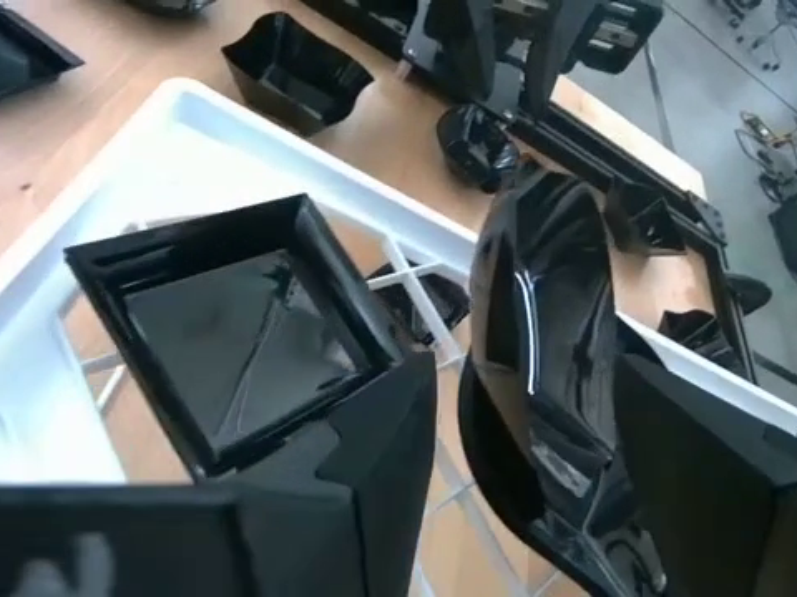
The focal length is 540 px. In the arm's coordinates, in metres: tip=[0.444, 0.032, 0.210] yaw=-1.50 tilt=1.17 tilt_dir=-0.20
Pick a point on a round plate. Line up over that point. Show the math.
Round plate: pixel (545, 359)
Going straight down, the gripper lands at: (509, 405)
Offset right in the picture: about 0.006 m
Offset up in the picture: about 0.011 m
Picture right, in the arm's axes = (cos(yaw), sin(yaw)) = (cos(-1.50), sin(-1.50)) = (0.071, -0.997)
Picture up, in the arm's axes = (-sin(yaw), cos(yaw)) = (0.997, 0.071)
Move = offset right * picture right + offset up * picture up = 0.006 * (0.071, -0.997) + 0.011 * (0.997, 0.071) = (0.011, -0.005) m
Goal = tip + move = (0.444, 0.032) + (0.011, -0.005) = (0.455, 0.027) m
Distance to move = sqrt(0.011^2 + (-0.005)^2) = 0.012 m
Already lined up (within 0.02 m)? 0.012 < 0.02, so yes
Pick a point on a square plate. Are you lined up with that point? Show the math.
Square plate: pixel (228, 339)
Going straight down, the gripper lands at: (509, 405)
Offset right in the picture: about -0.054 m
Offset up in the picture: about 0.023 m
Picture right, in the arm's axes = (cos(yaw), sin(yaw)) = (cos(-1.50), sin(-1.50)) = (0.071, -0.997)
Picture up, in the arm's axes = (-sin(yaw), cos(yaw)) = (0.997, 0.071)
Move = offset right * picture right + offset up * picture up = -0.054 * (0.071, -0.997) + 0.023 * (0.997, 0.071) = (0.019, 0.055) m
Goal = tip + move = (0.444, 0.032) + (0.019, 0.055) = (0.463, 0.087) m
Distance to move = sqrt(0.019^2 + 0.055^2) = 0.058 m
Lined up (within 0.02 m)? 0.058 >= 0.02, so no
